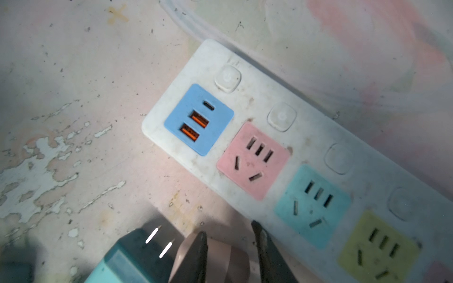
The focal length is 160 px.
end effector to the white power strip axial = 2.1 centimeters
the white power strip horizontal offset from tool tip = right 6.4 centimeters
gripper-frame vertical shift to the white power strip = up 3.3 centimeters
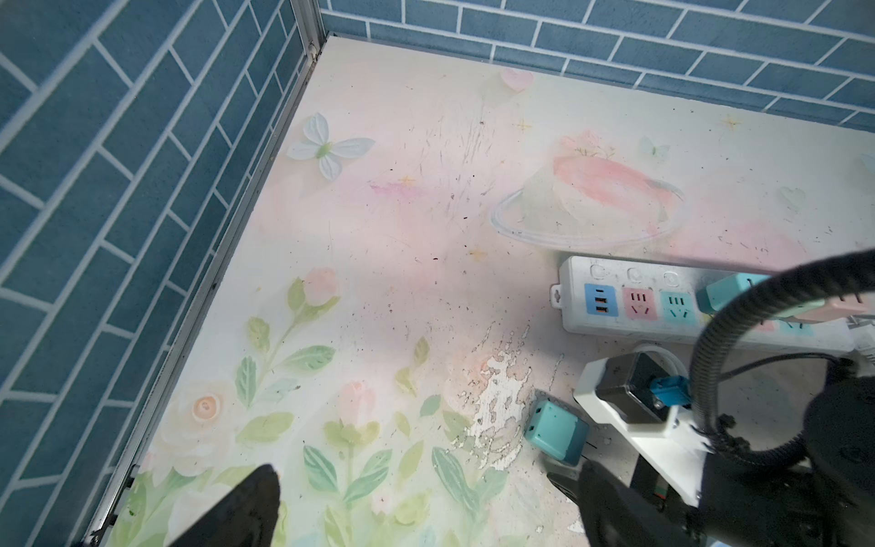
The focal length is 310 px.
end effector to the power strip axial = 23.6 centimeters
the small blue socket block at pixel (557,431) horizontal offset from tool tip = right 12.4 centimeters
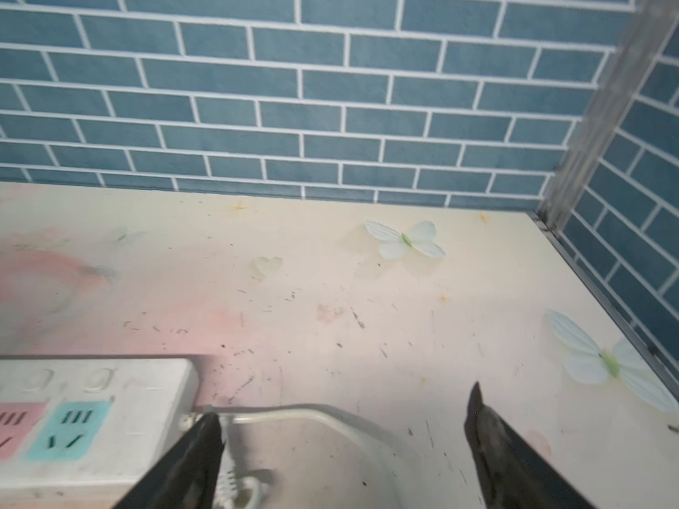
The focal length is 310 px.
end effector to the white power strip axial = 6.5 centimeters
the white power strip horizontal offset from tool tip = left 21.5 centimeters
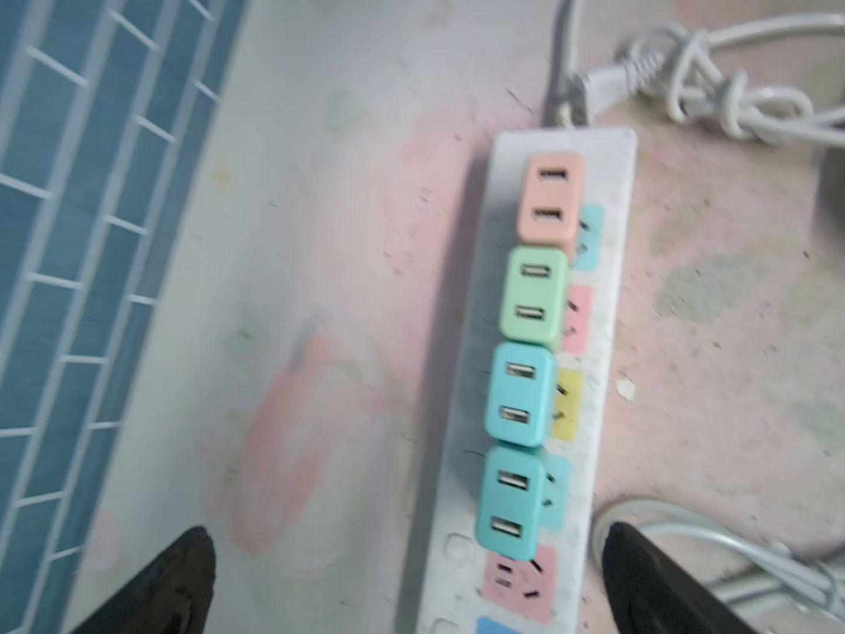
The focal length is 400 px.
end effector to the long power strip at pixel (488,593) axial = 5.9 centimeters
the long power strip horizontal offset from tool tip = right 4.3 centimeters
